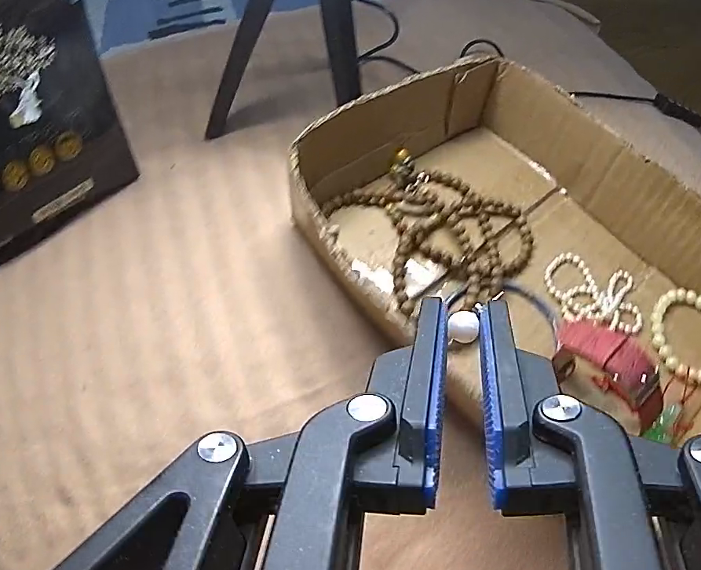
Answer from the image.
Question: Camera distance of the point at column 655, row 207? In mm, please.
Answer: 245 mm

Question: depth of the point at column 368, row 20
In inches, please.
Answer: 15.7 in

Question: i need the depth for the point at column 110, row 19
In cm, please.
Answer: 42.0 cm

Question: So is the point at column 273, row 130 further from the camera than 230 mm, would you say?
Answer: Yes

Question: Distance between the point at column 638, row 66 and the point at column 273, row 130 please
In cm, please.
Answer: 110.4 cm

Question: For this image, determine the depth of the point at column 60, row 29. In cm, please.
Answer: 20.7 cm

